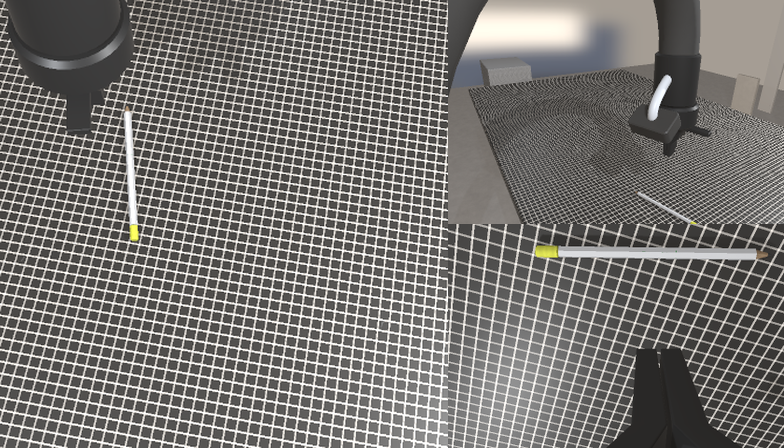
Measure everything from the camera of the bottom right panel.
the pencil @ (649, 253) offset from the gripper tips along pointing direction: 5.3 inches
